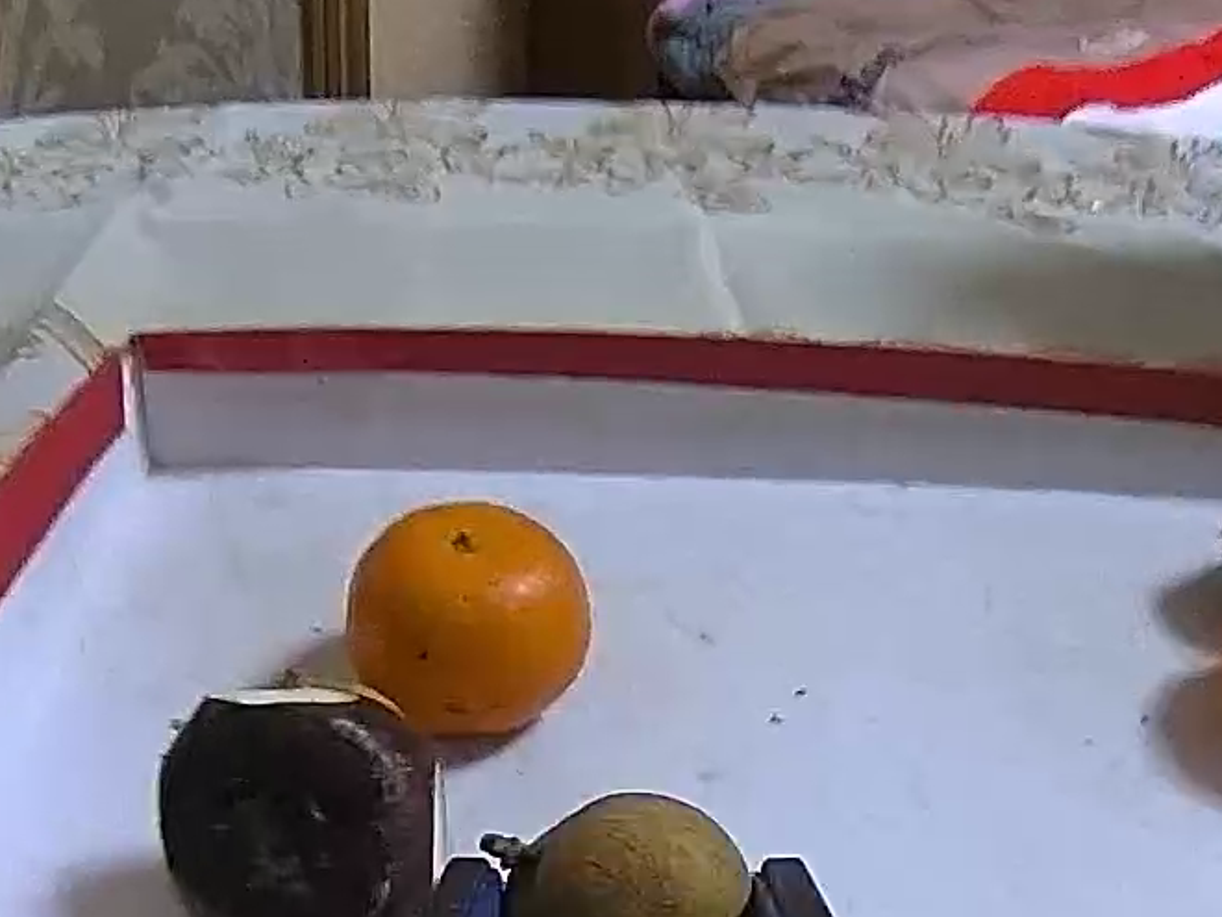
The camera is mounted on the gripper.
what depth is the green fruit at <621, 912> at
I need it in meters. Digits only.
0.134
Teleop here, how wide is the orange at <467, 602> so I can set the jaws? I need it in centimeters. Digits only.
4.2
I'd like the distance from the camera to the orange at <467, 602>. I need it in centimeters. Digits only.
23.1
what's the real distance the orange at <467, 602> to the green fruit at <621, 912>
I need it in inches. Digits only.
4.1
